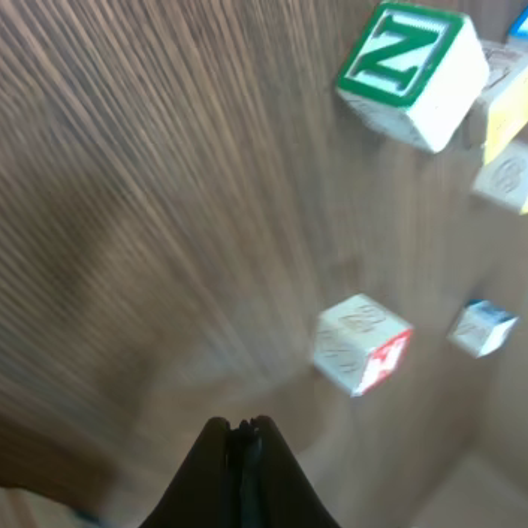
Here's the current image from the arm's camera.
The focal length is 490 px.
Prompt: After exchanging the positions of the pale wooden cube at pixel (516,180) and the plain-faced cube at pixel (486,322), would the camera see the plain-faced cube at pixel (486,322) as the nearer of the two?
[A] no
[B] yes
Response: [B] yes

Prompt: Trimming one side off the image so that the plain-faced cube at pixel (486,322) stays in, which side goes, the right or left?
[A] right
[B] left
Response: [B] left

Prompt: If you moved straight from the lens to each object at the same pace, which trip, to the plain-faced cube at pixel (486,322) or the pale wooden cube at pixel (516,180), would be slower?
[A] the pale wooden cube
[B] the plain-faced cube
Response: [B] the plain-faced cube

